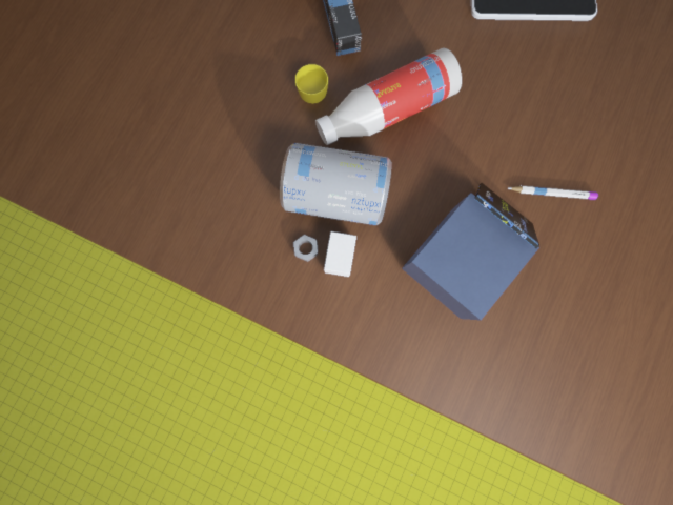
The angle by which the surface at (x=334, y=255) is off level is 0 deg.
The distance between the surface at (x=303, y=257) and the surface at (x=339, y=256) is 4.7 centimeters.
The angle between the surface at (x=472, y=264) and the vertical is 90 deg.
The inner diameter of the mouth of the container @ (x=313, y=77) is 3.7 centimeters.
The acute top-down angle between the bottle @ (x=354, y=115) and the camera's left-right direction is 27 deg.
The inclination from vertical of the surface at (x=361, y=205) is 44 deg.
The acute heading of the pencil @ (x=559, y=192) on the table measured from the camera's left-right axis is 5 deg.
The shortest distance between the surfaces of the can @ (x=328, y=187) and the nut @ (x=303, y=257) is 2.4 centimeters.
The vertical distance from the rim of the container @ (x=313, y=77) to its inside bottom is 1.7 centimeters.
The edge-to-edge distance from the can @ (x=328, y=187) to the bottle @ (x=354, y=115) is 1.3 centimeters.
